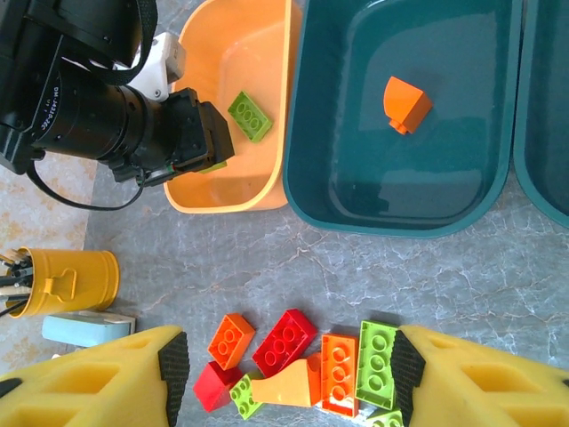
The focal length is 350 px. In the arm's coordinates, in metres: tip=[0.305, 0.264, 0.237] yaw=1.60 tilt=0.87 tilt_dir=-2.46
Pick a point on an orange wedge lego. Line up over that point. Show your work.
Orange wedge lego: pixel (295, 387)
Spot straight below the gripper: (454, 301)
Gap right in the picture ~ -0.127 m
Gap up in the picture ~ -0.073 m
Picture right, in the arm's axes = (cos(yaw), sin(yaw)) = (cos(1.60), sin(1.60)) = (-0.029, 1.000)
Picture up, in the arm's axes = (-sin(yaw), cos(yaw)) = (-1.000, -0.029)
Move = gap right * picture right + gap up * picture up = -0.127 * (-0.029, 1.000) + (-0.073) * (-1.000, -0.029) = (0.077, -0.125) m
Goal = tip + move = (0.305, 0.264) + (0.077, -0.125) = (0.382, 0.139) m
Distance to move = sqrt(0.077**2 + (-0.125)**2) = 0.147 m
Lined up to begin with (within 0.02 m)? 0.147 >= 0.02, so no
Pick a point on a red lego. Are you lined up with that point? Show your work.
Red lego: pixel (293, 333)
Spot straight below the gripper: (454, 301)
Gap right in the picture ~ -0.135 m
Gap up in the picture ~ -0.030 m
Picture right, in the arm's axes = (cos(yaw), sin(yaw)) = (cos(1.60), sin(1.60)) = (-0.029, 1.000)
Picture up, in the arm's axes = (-sin(yaw), cos(yaw)) = (-1.000, -0.029)
Move = gap right * picture right + gap up * picture up = -0.135 * (-0.029, 1.000) + (-0.030) * (-1.000, -0.029) = (0.034, -0.134) m
Goal = tip + move = (0.305, 0.264) + (0.034, -0.134) = (0.339, 0.130) m
Distance to move = sqrt(0.034**2 + (-0.134)**2) = 0.138 m
Lined up (within 0.02 m)? 0.138 >= 0.02, so no
